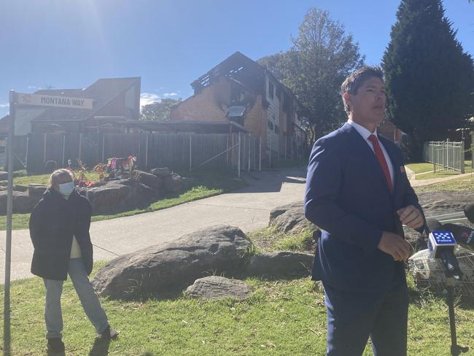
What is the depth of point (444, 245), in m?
2.06
